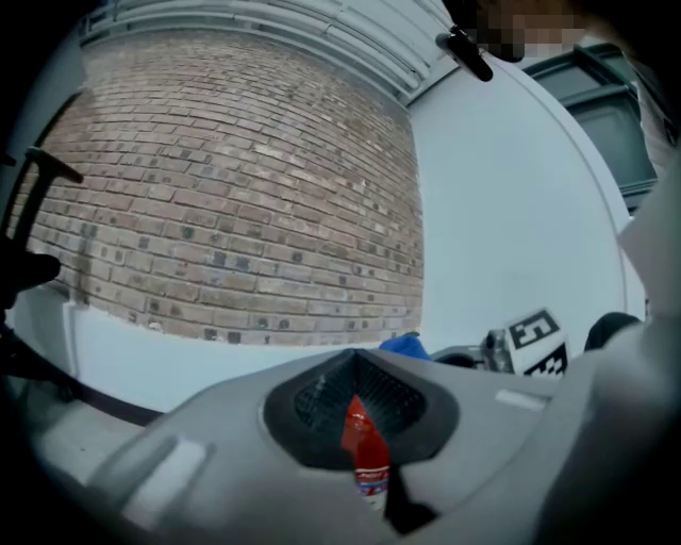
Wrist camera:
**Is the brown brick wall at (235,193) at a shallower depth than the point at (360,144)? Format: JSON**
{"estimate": true}

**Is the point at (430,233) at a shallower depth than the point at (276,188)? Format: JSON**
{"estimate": false}

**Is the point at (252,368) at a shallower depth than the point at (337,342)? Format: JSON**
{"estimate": true}

